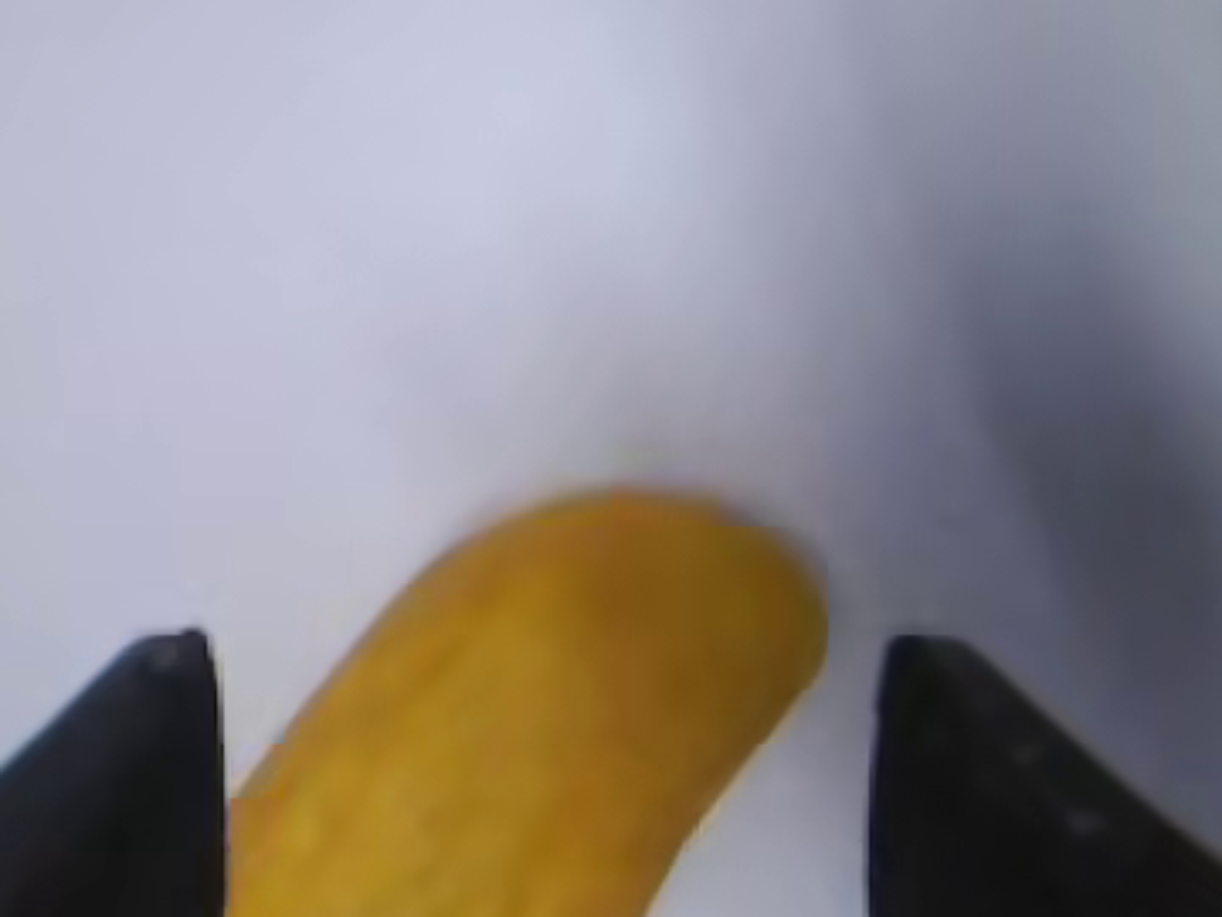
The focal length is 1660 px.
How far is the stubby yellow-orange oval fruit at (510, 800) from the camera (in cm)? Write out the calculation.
Actual span ≈ 5.9 cm
Edges: (337, 666), (648, 908)
Span in the image = √((648 − 337)² + (908 − 666)²) = 394 px
Distance from the camera = focal length × actual span / span in the image = 1660 × 5.9 / 394 = 24.9 cm
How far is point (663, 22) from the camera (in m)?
0.273
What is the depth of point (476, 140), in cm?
27.5
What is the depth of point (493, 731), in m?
0.236
